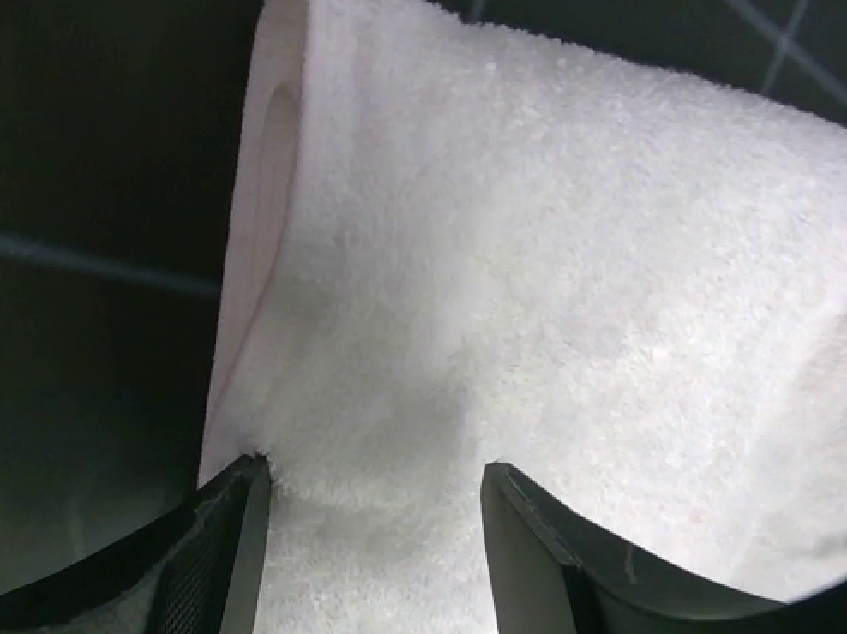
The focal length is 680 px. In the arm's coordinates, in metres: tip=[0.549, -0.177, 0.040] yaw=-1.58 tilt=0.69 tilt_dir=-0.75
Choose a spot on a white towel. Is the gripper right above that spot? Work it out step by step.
White towel: at (636, 283)
Spot straight below the gripper: (361, 460)
Error right in the picture: about 0.079 m
Error up in the picture: about 0.033 m
Picture right, in the arm's axes = (cos(yaw), sin(yaw)) = (cos(-1.58), sin(-1.58)) = (-0.009, -1.000)
Picture up, in the arm's axes = (-sin(yaw), cos(yaw)) = (1.000, -0.009)
Move = error right * picture right + error up * picture up = 0.079 * (-0.009, -1.000) + 0.033 * (1.000, -0.009) = (0.032, -0.079) m
New position = tip + move = (0.549, -0.177) + (0.032, -0.079) = (0.581, -0.256) m
Distance to move = sqrt(0.032^2 + (-0.079)^2) = 0.085 m
Lined up (within 0.02 m)? 0.085 >= 0.02, so no
